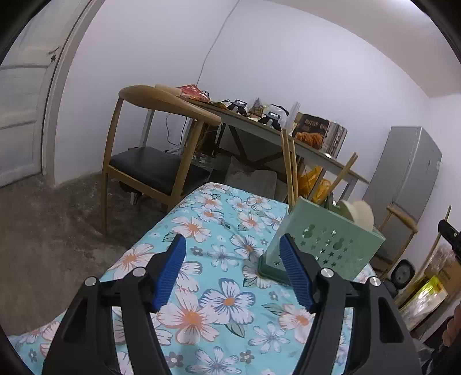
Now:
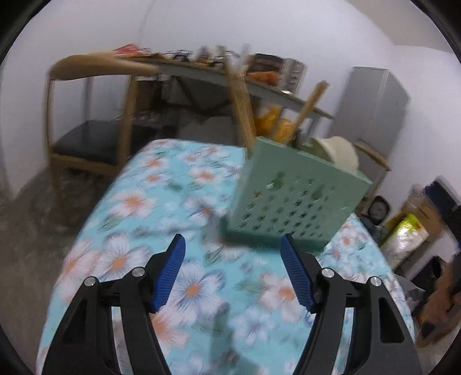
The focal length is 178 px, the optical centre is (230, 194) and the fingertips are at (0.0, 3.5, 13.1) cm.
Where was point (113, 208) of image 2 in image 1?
[174, 228]
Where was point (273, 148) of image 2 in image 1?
[309, 206]
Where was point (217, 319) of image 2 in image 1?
[243, 326]
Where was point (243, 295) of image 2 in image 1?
[266, 314]
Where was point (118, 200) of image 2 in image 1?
[179, 223]
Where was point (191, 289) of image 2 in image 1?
[227, 301]
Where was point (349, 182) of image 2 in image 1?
[365, 237]
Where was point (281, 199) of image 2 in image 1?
[309, 246]
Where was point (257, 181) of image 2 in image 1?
[294, 229]
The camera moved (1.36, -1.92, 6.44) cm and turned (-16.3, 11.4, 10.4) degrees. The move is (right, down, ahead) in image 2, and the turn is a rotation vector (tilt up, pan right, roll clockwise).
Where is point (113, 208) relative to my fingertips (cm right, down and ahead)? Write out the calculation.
In image 1: (174, 228)
Lens distortion: too large to triangulate
Depth by eye ≈ 19.2 cm
Right of the camera ≈ -15.2 cm
Down from the camera ≈ 1.9 cm
Offset = (right, down, depth) - fingertips = (-15.2, 1.9, 19.2) - (0.0, 3.5, 13.1) = (-15.2, -1.6, 6.1) cm
Would the fingertips close on that exact spot? no
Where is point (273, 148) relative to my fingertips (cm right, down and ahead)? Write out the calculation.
In image 1: (309, 206)
Lens distortion: small
With the camera's turn undone = (309, 206) rotated by (16.3, -11.4, -10.4) degrees = (268, 145)
Disparity in x = 268 - 273 = -5 px, too small to triangulate
Depth by eye ≈ 16.3 cm
Right of the camera ≈ 4.1 cm
Down from the camera ≈ -4.4 cm
Offset = (right, down, depth) - fingertips = (4.1, -4.4, 16.3) - (0.0, 3.5, 13.1) = (4.1, -7.9, 3.2) cm
Would the fingertips close on that exact spot? no
